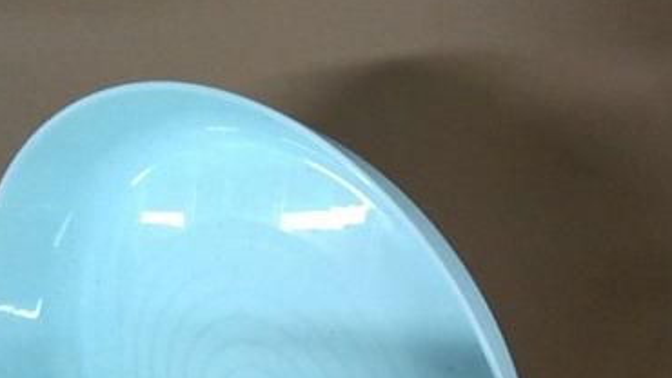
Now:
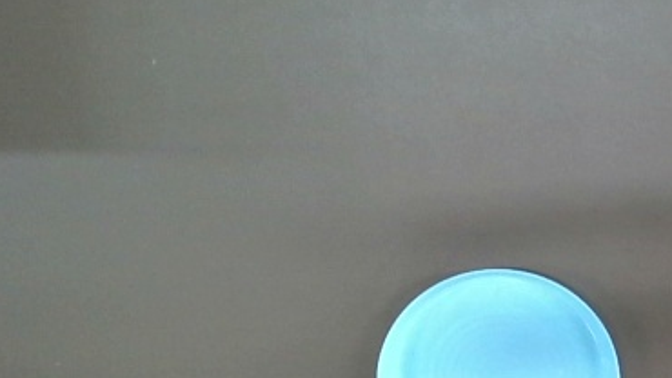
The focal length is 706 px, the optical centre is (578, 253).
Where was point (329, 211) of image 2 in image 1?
[292, 101]
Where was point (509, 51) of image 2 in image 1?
out of view
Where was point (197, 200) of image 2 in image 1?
[80, 88]
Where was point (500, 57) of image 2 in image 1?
out of view
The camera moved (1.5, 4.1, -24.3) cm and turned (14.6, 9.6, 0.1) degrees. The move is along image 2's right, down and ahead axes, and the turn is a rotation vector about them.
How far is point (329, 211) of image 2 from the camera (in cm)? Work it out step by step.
Match in image 1: (292, 101)
Lens distortion: small
Without the rotation = (292, 101) rotated by (-14.6, -9.6, -0.1) degrees = (151, 279)
Shift in x = 151 - 329 = -178 px
Pixels from centre = 151 - 578 = -427 px
Depth = (focal length × move right - pixels from centre × move ahead) / shift = (706 × 1.5 - (-427) × (-24.3)) / (-178) = (1059 - 10376.1) / (-178) = -9317.1 / (-178) = 52.3 cm
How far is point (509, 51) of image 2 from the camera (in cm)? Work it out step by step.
Match in image 1: out of view, so can't triangulate
Depth by eye ≈ 50.3 cm
